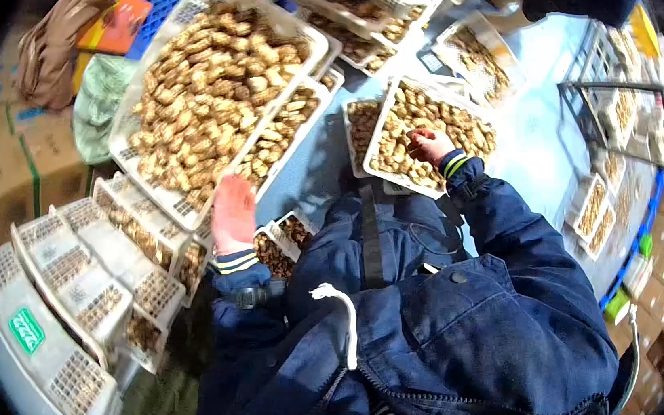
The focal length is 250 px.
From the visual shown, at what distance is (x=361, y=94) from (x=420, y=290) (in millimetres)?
1024

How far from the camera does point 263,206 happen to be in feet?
4.131

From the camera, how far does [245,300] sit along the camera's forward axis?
0.362 metres

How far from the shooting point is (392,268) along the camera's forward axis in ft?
1.299

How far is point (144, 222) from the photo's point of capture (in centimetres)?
51.1

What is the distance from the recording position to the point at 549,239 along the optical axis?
0.277m

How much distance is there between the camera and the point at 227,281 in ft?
1.206

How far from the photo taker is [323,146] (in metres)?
1.218

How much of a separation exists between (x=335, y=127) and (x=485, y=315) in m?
1.157

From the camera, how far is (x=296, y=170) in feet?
4.034

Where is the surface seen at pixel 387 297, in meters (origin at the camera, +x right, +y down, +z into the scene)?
(0.053, 0.085, 0.220)

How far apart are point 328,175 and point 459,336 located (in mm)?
1171

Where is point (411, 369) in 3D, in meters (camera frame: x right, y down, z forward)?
(0.055, 0.114, 0.142)

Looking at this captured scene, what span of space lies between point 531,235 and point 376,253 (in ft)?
0.891

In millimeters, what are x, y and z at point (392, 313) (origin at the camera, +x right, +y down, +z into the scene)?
(53, 94, 202)

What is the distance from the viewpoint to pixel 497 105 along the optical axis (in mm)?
948

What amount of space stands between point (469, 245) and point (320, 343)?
0.358 metres
